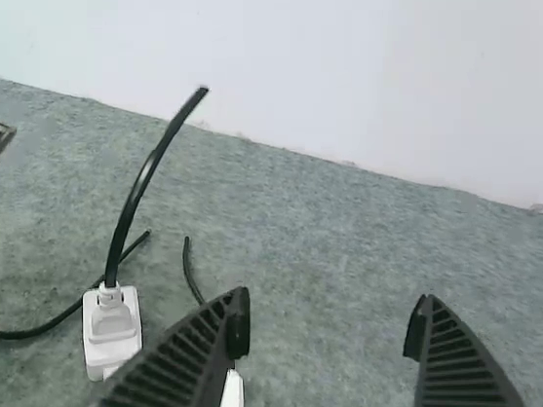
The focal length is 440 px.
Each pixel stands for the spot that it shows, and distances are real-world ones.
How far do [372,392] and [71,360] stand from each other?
17.2cm

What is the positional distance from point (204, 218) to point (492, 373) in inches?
11.92

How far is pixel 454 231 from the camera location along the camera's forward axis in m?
0.402

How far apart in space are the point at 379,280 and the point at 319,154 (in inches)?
7.62

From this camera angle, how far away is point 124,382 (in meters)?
0.087

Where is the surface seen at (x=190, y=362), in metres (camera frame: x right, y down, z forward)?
(-0.018, 0.035, 0.095)

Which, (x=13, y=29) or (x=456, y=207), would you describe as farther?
(x=13, y=29)

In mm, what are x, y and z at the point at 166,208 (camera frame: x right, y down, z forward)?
(-88, 5, 371)

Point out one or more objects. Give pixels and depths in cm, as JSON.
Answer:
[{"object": "block", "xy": [110, 331], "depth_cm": 23.4}]

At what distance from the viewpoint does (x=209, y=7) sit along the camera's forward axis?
433 mm

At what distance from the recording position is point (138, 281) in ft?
0.985

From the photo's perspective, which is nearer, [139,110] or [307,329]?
[307,329]

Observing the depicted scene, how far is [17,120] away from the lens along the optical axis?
0.460 m

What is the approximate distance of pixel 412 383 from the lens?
262mm

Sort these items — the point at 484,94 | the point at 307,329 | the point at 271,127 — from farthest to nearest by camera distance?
1. the point at 271,127
2. the point at 484,94
3. the point at 307,329

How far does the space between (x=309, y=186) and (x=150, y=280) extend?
0.191 m

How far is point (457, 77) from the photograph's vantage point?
0.407 meters

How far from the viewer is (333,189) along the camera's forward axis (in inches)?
17.08
